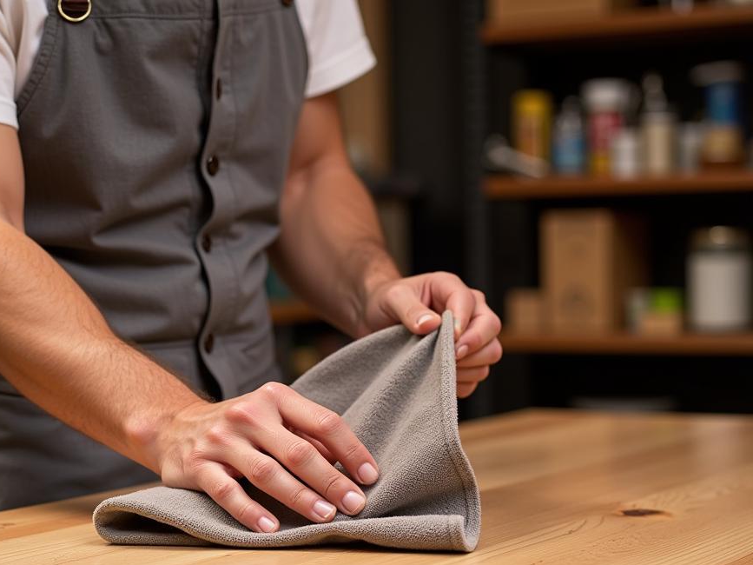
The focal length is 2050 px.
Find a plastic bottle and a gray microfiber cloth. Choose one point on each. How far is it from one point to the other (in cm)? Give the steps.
Plastic bottle: at (657, 128), depth: about 356.5 cm
Gray microfiber cloth: at (393, 433), depth: about 181.9 cm
Gap in the image plane: about 75.7 cm
Depth gap = 356.5 - 181.9 = 174.6 cm
Total distance = sqrt(gap in the image plane^2 + depth gap^2) = sqrt(75.7^2 + 174.6^2) = 190.3 cm
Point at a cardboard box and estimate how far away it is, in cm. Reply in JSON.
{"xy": [591, 268], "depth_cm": 360.4}
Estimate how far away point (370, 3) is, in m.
4.08
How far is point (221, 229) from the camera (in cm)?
215.7
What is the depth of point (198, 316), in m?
2.13
